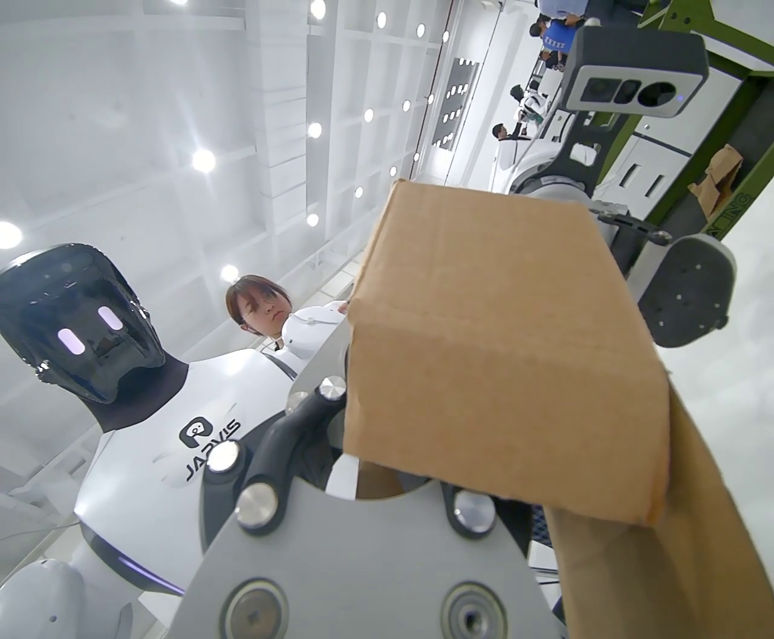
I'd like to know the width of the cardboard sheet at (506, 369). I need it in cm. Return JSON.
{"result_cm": 7.1}
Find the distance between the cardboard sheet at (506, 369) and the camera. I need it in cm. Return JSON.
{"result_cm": 6.5}
